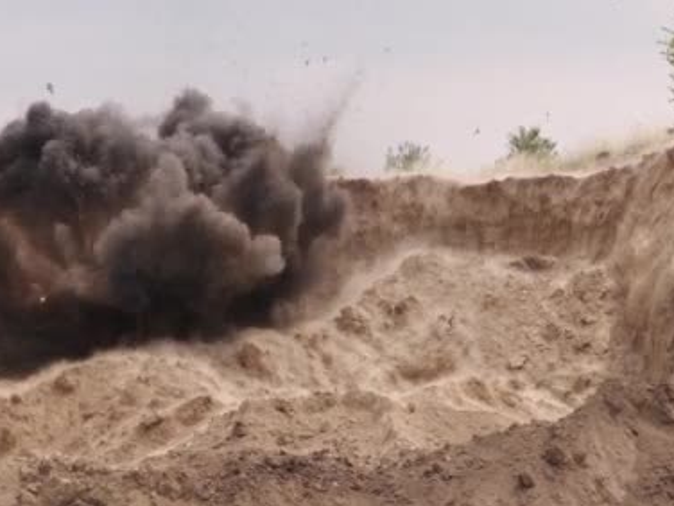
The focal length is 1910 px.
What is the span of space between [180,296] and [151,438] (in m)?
3.61

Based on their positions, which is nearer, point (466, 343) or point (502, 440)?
point (502, 440)

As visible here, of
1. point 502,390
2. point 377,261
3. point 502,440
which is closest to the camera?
point 502,440

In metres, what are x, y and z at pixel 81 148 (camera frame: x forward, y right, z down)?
(22.14, -2.95, -1.21)

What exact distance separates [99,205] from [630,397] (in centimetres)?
849

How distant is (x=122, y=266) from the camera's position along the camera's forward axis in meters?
21.4

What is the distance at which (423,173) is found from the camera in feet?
80.1

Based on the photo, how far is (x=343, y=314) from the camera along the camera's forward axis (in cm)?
2196

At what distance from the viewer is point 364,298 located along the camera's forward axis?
882 inches

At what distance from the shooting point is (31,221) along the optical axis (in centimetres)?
2206

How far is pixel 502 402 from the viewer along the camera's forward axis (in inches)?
757

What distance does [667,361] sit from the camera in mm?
18926

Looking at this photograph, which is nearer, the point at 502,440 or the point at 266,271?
the point at 502,440

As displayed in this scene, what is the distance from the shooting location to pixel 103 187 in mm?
21997

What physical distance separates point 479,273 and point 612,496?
811 cm

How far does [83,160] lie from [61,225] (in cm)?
79

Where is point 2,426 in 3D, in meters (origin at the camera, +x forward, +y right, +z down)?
(19.15, -3.34, 1.73)

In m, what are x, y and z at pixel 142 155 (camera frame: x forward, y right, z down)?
(22.12, -2.25, -1.13)

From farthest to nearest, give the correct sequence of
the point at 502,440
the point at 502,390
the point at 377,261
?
1. the point at 377,261
2. the point at 502,390
3. the point at 502,440

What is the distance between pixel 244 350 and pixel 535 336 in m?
3.20

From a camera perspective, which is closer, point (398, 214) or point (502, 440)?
point (502, 440)

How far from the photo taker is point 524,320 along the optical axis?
21409mm

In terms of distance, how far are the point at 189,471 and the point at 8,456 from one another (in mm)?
3943
